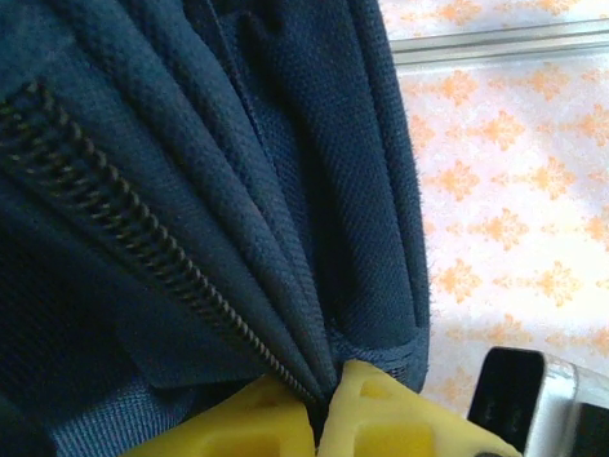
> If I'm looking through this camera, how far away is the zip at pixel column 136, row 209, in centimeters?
approx. 5.8 cm
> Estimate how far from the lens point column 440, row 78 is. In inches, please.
approx. 29.4 in
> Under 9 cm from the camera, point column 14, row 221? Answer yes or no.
yes
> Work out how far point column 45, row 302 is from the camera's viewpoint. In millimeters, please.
approx. 82 mm
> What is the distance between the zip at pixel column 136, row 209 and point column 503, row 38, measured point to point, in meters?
approx. 0.764 m
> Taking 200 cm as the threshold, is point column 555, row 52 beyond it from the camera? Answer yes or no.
no
